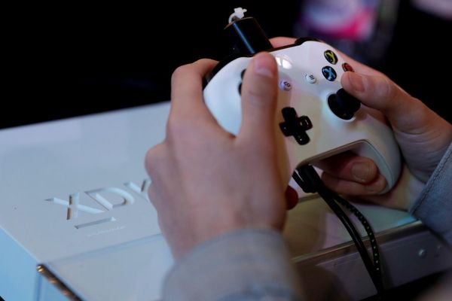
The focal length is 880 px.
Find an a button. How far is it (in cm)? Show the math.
Location: (295, 126)
Edge pixels: (283, 108), (307, 142)
Span in the image = √((307 - 283)² + (142 - 108)²) = 42 px
True span ≈ 2.7 cm
Depth = focal length · true span / span in the image = 880 · 2.7 / 42 = 56.6 cm
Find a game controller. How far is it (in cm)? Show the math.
Location: (304, 104)
Edge pixels: (227, 59), (399, 162)
Span in the image = √((399 - 227)² + (162 - 59)²) = 200 px
True span ≈ 13.6 cm
Depth = focal length · true span / span in the image = 880 · 13.6 / 200 = 59.8 cm
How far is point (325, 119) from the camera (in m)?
0.599
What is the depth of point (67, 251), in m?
0.576
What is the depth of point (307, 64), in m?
0.613
